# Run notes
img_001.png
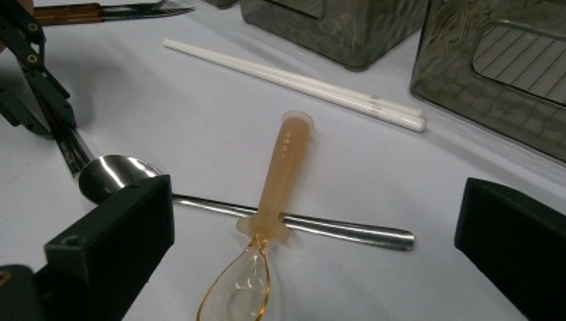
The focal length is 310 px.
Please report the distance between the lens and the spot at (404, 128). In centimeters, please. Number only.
19.2
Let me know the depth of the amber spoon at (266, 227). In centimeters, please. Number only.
15.3
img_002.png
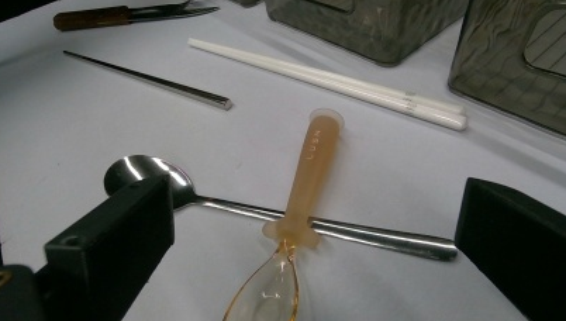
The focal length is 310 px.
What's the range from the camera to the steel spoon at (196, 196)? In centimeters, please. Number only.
17.3
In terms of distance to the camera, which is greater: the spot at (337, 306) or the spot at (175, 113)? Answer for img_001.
spot at (175, 113)
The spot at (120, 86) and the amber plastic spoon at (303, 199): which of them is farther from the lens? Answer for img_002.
spot at (120, 86)
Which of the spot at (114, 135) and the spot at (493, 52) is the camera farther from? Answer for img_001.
spot at (114, 135)
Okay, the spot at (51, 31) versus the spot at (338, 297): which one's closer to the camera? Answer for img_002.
spot at (338, 297)
